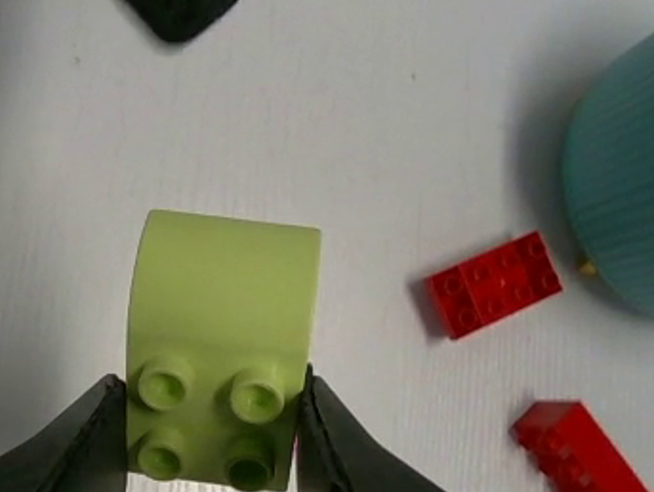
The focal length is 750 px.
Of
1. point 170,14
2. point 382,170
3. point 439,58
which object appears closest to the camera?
point 170,14

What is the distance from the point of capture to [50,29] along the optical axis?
0.324 meters

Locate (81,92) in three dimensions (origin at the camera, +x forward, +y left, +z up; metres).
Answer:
(0.323, 0.108, 0.067)

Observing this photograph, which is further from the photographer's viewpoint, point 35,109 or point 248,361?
point 35,109

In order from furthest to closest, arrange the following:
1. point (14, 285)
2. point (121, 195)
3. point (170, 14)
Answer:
point (121, 195) → point (14, 285) → point (170, 14)

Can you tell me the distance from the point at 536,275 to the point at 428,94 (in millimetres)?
103

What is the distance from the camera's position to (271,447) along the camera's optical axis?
13.4 centimetres

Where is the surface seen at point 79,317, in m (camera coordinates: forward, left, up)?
(0.303, 0.104, -0.030)

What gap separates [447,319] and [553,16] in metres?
0.185

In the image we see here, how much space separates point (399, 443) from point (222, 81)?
0.606ft

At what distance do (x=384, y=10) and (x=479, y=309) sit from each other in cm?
15.5

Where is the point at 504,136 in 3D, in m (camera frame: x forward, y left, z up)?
(0.394, -0.088, 0.054)

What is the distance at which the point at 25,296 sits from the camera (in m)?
0.297

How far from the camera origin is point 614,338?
1.288 ft

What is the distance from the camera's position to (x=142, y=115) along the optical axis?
1.084 feet

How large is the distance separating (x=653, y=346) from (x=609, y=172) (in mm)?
111

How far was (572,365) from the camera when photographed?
0.381m

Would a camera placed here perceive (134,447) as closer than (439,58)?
Yes

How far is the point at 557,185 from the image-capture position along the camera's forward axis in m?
0.398

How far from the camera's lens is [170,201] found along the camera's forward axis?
1.073 feet

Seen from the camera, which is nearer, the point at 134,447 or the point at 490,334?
the point at 134,447

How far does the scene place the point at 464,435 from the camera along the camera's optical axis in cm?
35.3

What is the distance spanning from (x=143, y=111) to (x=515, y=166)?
187mm
